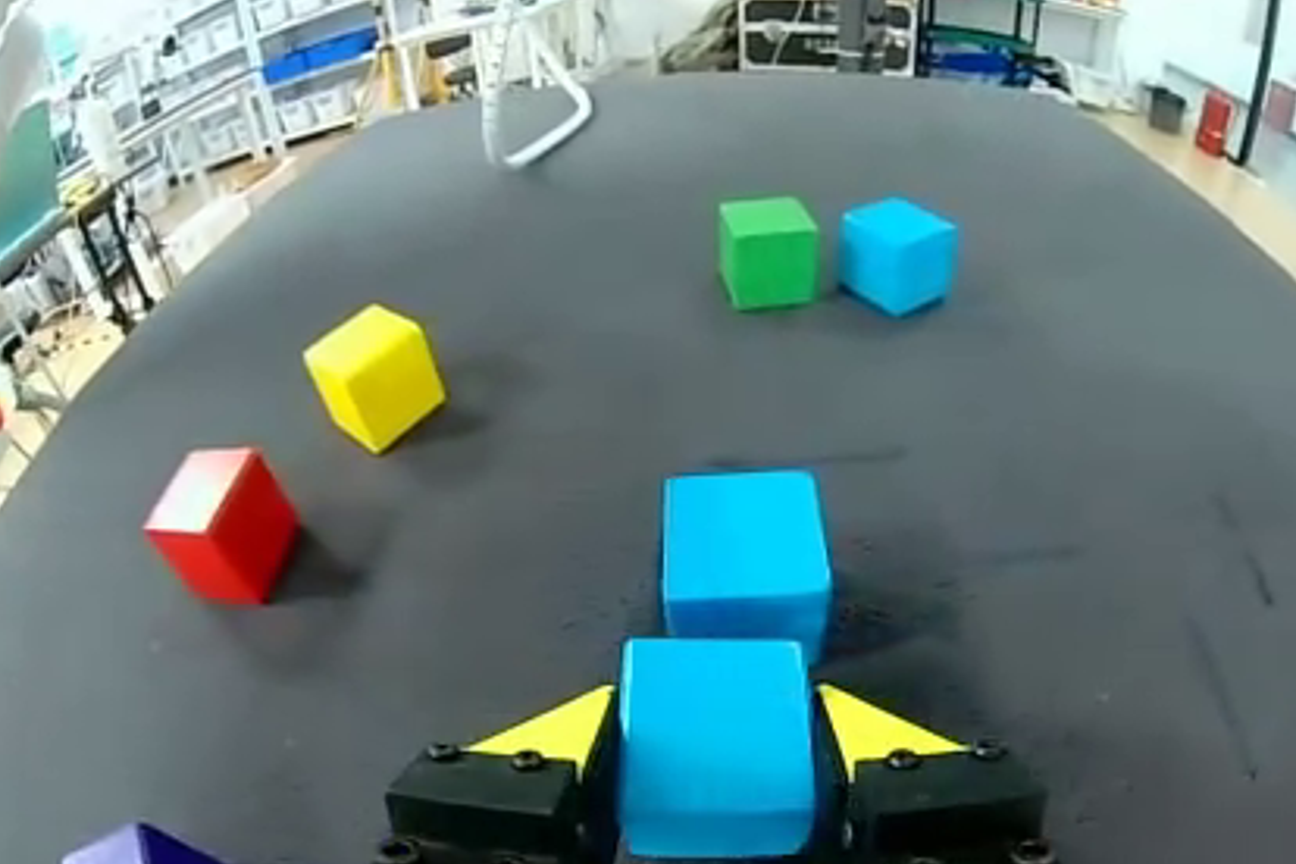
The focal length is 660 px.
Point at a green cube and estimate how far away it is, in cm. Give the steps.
Location: (771, 230)
Endpoints: (720, 257), (814, 250)
Size in the image = sqrt((814 - 720)**2 + (257 - 250)**2) = 94 px
Actual size ~ 3.3 cm
Depth = focal length * actual size / size in the image = 660 * 3.3 / 94 = 23.2 cm
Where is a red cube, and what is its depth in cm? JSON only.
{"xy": [223, 524], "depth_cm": 12.7}
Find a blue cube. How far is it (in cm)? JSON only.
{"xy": [715, 712], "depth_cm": 9.5}
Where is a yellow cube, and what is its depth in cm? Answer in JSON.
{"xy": [377, 370], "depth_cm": 17.1}
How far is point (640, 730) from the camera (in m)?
0.09
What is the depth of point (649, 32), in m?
3.36
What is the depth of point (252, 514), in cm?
13.9
